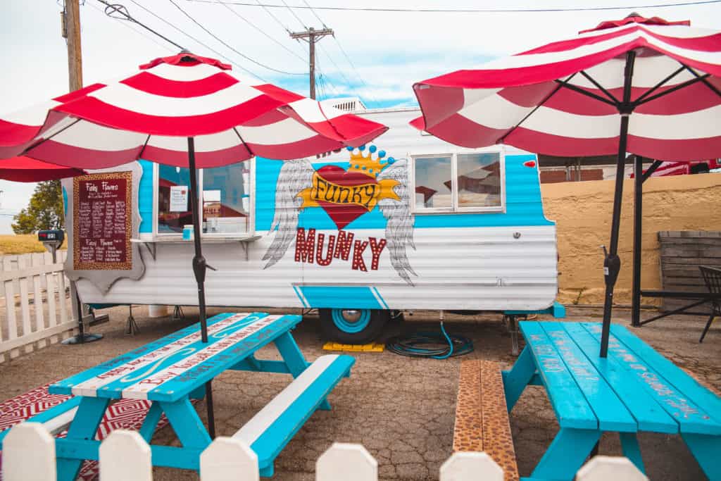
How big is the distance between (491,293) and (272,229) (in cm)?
262

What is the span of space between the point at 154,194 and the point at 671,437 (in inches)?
222

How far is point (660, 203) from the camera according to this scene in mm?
7340

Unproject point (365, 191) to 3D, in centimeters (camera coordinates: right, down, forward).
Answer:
(5, -57, 526)

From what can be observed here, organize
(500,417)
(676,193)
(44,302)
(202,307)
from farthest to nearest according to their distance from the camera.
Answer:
(44,302) > (676,193) > (202,307) > (500,417)

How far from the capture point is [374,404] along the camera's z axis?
3.73 metres

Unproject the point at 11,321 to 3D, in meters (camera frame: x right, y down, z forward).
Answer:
(-3.81, 0.88, 4.99)

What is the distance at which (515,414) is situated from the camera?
11.5ft

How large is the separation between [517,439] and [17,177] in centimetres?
419

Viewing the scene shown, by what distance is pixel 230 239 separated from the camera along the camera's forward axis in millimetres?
5348

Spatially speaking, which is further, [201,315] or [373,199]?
[373,199]

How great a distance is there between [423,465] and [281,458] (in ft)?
2.88

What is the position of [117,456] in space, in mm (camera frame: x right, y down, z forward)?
(-715, 635, 1344)

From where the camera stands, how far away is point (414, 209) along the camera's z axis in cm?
513

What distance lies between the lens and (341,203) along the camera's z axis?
5289 millimetres

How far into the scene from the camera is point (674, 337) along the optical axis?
18.4ft

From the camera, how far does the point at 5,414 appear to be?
11.1 feet

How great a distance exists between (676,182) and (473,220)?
4.44m

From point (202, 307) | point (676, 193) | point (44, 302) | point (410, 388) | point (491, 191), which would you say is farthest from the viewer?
point (44, 302)

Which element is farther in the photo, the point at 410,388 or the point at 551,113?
the point at 410,388

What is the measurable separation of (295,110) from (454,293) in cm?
338

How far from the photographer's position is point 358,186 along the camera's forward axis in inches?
207

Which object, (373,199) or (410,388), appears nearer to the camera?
(410,388)
